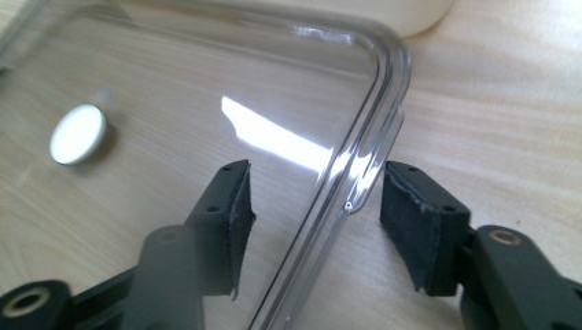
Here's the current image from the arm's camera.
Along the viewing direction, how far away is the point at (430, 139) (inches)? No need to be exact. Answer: 5 in
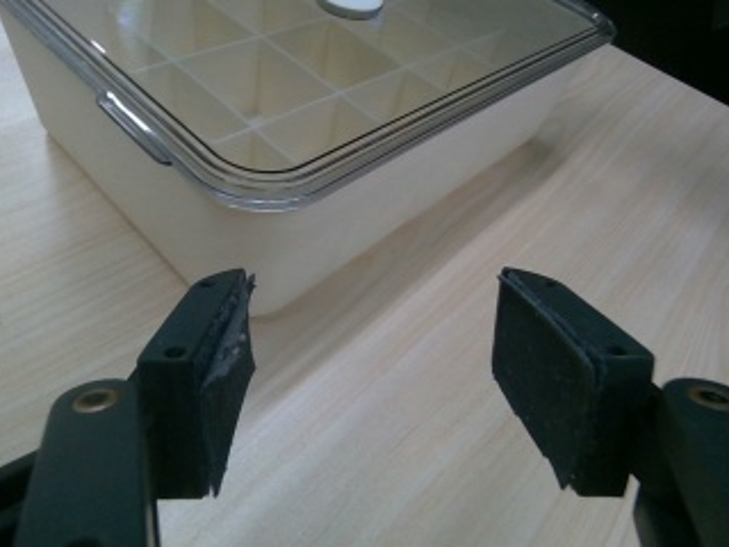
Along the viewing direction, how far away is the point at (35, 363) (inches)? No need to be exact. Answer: 7 in
